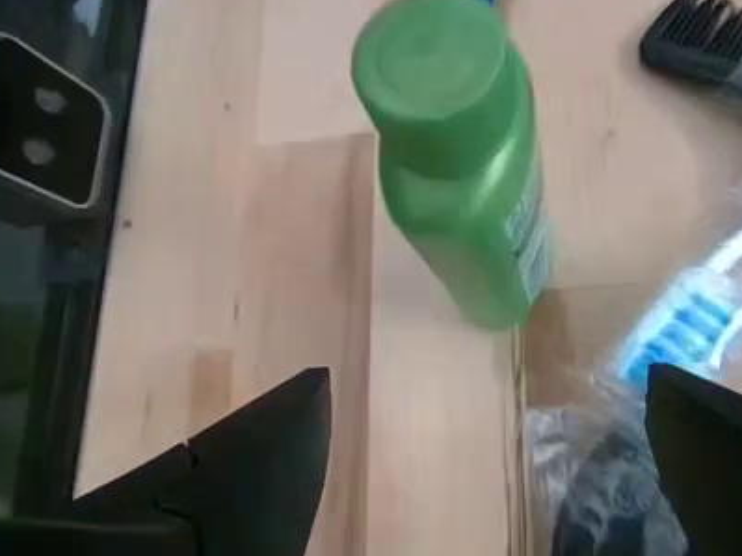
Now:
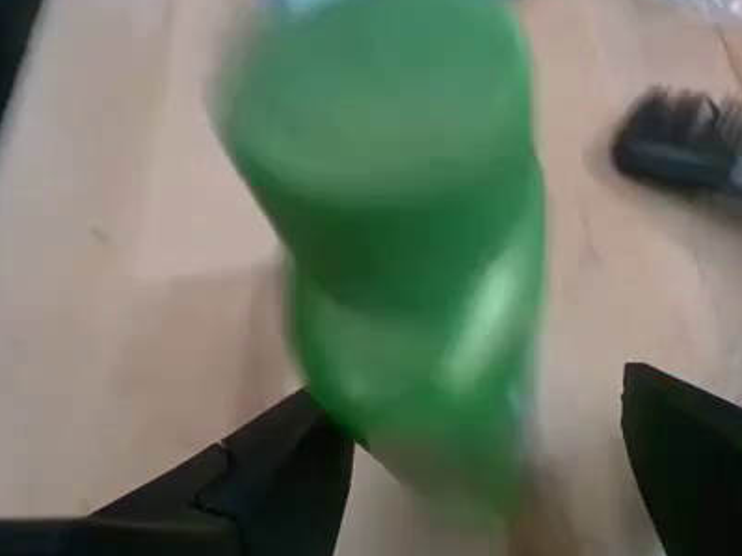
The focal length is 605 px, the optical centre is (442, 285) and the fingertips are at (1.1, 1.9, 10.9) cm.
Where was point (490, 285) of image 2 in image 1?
[492, 165]
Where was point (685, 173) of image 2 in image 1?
[695, 71]
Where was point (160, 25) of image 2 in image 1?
out of view
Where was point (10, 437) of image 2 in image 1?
[180, 254]
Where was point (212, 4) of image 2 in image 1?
out of view
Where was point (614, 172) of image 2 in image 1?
[640, 65]
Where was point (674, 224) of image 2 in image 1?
[682, 113]
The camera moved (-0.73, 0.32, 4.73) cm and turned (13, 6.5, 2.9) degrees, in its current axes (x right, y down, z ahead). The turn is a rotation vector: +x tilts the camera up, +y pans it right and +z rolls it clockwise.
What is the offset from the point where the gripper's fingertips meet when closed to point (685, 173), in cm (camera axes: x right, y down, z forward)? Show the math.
Same point in image 1: (695, 71)
Lens distortion: small
Corrected for the turn = (695, 71) rotated by (-13, -6.5, -2.9) degrees = (600, 212)
Parallax in x = 600 - 685 = -85 px
Pixels from centre = 600 - 442 = 158 px
Depth = (focal length * move right - pixels from centre * move ahead) / parallax = (605 * (-0.73) - 158 * 4.73) / (-85) = (-441.65 - 747.34) / (-85) = -1188.99 / (-85) = 14.0 cm
Right of the camera = (x - centre x) * depth / focal length = (685 - 442) * 14.0 / 605 = 5.6 cm
Down from the camera = (y - centre y) * depth / focal length = (173 - 285) * 14.0 / 605 = -2.6 cm
Offset = (right, down, depth) - fingertips = (5.6, -2.6, 14.0) - (1.1, 1.9, 10.9) = (4.5, -4.5, 3.1) cm
Is that point where the fingertips would close? no
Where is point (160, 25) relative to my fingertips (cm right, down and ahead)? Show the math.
Same point in image 1: out of view, so can't triangulate
Depth by eye: about 20.8 cm
Right of the camera: about -9.8 cm
Down from the camera: about -9.1 cm
Offset = (right, down, depth) - fingertips = (-9.8, -9.1, 20.8) - (1.1, 1.9, 10.9) = (-10.9, -11.0, 9.9) cm
Is that point where the fingertips would close? no
